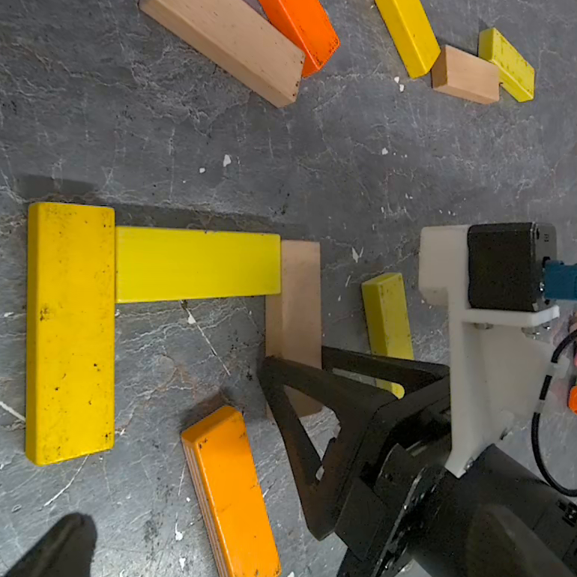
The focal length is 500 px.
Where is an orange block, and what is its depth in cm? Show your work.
Location: (233, 504)
Edge pixels: (202, 516), (264, 500)
Size in pixels = sqrt((264 - 202)**2 + (516 - 500)**2) = 64 px
Real size ~ 3.1 cm
Distance from the camera = focal length * real size / size in pixels = 500 * 3.1 / 64 = 24.2 cm
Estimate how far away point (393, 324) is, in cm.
32.7
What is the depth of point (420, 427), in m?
0.199
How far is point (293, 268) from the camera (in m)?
0.266
